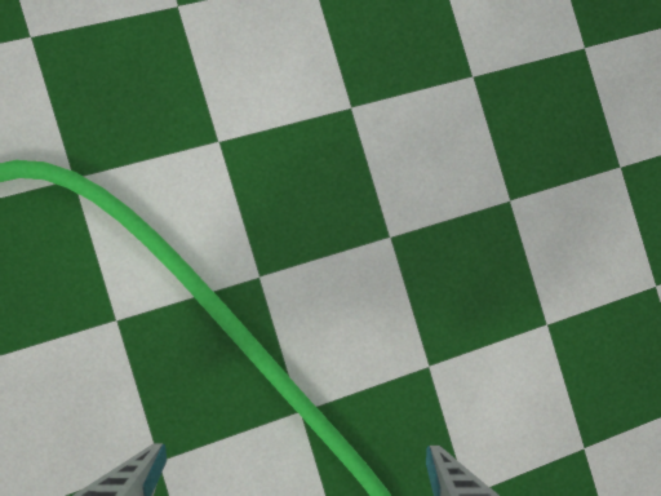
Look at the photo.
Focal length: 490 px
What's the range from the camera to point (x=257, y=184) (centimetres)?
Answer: 16.7
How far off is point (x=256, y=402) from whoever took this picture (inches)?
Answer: 6.5
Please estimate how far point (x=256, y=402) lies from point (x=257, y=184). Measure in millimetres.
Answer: 73
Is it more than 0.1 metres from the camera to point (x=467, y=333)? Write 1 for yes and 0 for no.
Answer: 1
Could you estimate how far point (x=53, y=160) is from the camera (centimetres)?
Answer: 15.8
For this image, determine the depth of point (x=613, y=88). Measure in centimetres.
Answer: 19.0
